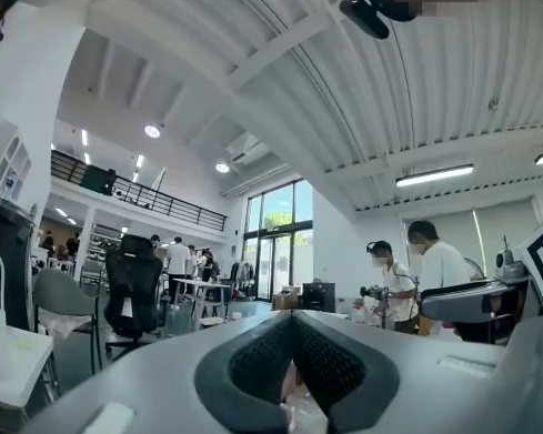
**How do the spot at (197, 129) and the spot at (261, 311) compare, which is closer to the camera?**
spot at (261, 311)

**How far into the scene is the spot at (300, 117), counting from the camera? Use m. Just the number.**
1.75

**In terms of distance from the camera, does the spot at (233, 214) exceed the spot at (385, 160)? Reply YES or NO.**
YES

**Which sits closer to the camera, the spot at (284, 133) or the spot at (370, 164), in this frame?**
spot at (284, 133)

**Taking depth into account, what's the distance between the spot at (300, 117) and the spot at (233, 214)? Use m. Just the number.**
6.69

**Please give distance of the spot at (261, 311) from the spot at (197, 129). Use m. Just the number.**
6.57

